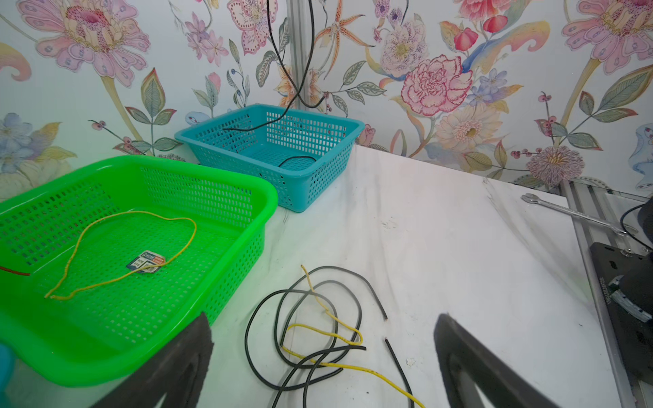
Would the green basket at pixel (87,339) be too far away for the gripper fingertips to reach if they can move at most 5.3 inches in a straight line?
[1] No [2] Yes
2

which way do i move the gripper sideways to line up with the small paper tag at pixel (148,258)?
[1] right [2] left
2

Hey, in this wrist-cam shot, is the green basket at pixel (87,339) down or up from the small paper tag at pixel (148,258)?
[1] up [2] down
2

